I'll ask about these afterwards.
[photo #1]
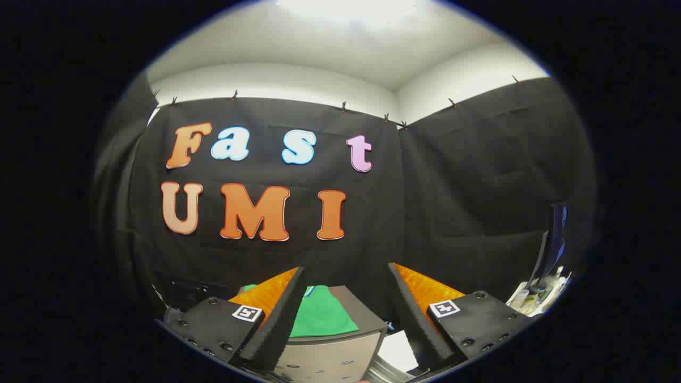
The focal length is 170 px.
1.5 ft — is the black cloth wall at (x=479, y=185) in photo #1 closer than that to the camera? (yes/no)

No.

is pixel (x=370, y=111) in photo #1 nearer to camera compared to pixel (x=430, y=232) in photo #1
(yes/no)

No.

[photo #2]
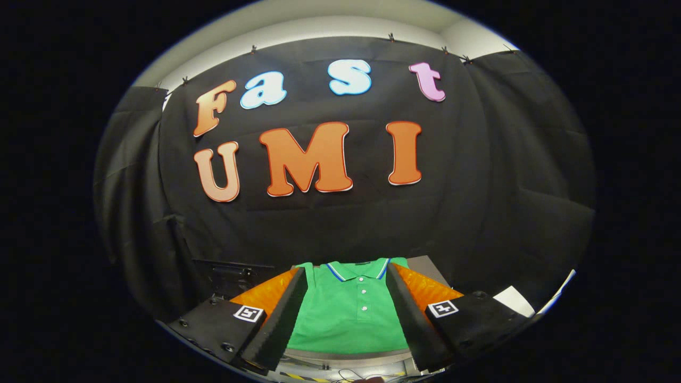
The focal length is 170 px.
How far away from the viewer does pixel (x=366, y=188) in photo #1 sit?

4.3 ft.

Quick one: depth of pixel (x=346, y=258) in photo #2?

3.0 ft.

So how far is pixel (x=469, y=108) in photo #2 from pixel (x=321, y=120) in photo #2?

3.2 ft.

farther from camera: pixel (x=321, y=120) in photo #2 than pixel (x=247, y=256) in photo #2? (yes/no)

No.

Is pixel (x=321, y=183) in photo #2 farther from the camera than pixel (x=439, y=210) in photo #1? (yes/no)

No.

